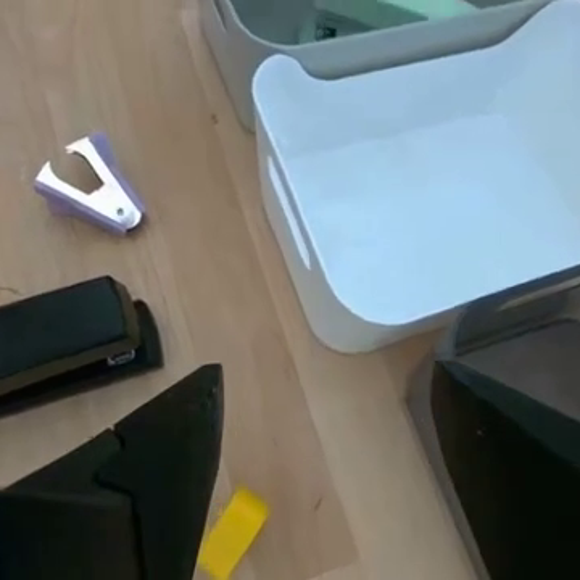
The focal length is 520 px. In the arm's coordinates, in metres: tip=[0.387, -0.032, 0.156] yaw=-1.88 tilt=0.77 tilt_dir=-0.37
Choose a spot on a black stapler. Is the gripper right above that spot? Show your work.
Black stapler: at (65, 340)
Where the gripper would land: (277, 455)
Offset right in the image ≈ -0.091 m
Offset up in the image ≈ 0.037 m
Image right, in the arm's axes = (cos(yaw), sin(yaw)) = (cos(-1.88), sin(-1.88)) = (-0.304, -0.953)
Image up, in the arm's axes = (-sin(yaw), cos(yaw)) = (0.953, -0.304)
Move = offset right × image right + offset up × image up = -0.091 × (-0.304, -0.953) + 0.037 × (0.953, -0.304) = (0.063, 0.075) m
Goal = tip + move = (0.387, -0.032) + (0.063, 0.075) = (0.450, 0.043) m
Length of the move = √(0.063² + 0.075²) = 0.098 m
Lined up (within 0.02 m)? 0.098 ≥ 0.02, so no
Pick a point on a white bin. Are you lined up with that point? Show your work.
White bin: at (458, 186)
Where the gripper would land: (277, 455)
Offset right in the image ≈ 0.110 m
Offset up in the image ≈ 0.159 m
Image right, in the arm's axes = (cos(yaw), sin(yaw)) = (cos(-1.88), sin(-1.88)) = (-0.304, -0.953)
Image up, in the arm's axes = (-sin(yaw), cos(yaw)) = (0.953, -0.304)
Move = offset right × image right + offset up × image up = 0.110 × (-0.304, -0.953) + 0.159 × (0.953, -0.304) = (0.118, -0.153) m
Goal = tip + move = (0.387, -0.032) + (0.118, -0.153) = (0.505, -0.185) m
Length of the move = √(0.118² + (-0.153)²) = 0.193 m
Lined up (within 0.02 m)? 0.193 ≥ 0.02, so no
